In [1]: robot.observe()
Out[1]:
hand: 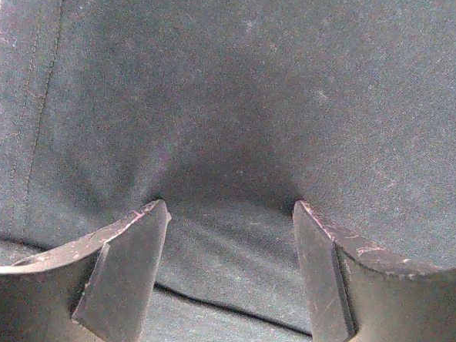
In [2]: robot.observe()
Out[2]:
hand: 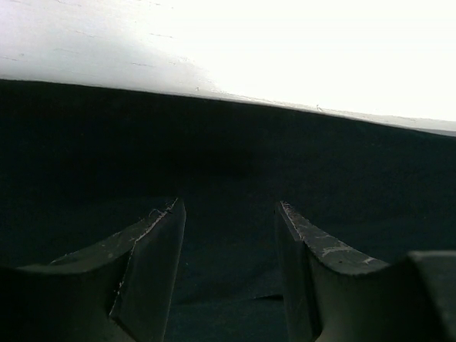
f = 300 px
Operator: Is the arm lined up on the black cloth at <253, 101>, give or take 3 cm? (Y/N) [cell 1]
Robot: N.
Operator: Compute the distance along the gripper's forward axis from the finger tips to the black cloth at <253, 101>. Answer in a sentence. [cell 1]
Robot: The remaining forward travel before the fingers are even with the black cloth at <253, 101> is 1.8 cm.
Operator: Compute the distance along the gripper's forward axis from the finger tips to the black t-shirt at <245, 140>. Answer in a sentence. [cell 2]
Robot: The fingertips would come level with the black t-shirt at <245, 140> after a forward move of 2.9 cm.
